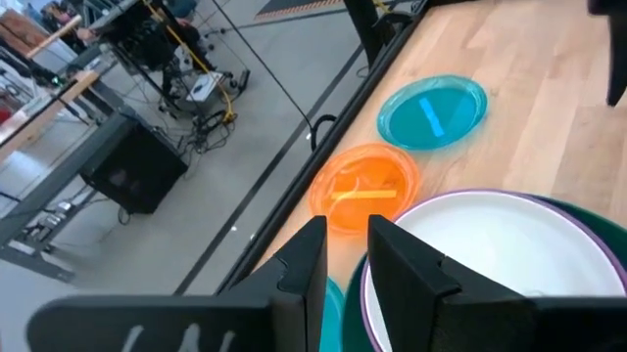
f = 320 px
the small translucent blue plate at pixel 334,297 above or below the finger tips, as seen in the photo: below
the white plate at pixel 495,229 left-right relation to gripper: right
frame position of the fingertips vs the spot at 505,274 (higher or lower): higher
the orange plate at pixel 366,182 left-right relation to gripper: right
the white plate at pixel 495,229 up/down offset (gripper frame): 9.1 cm down
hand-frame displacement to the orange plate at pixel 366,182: 6.2 cm to the right, 10.7 cm down and 33.6 cm forward
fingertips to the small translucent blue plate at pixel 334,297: 28.2 cm
